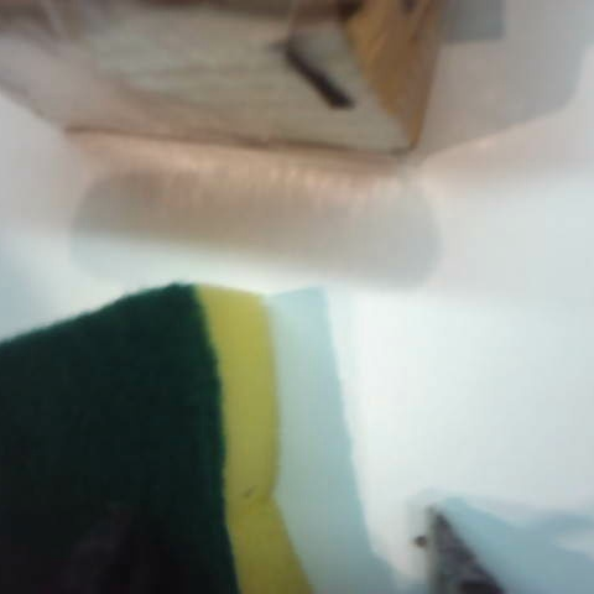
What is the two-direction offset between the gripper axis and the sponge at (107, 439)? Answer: left 31 mm; up 9 mm
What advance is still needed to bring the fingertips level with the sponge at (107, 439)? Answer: 8 mm
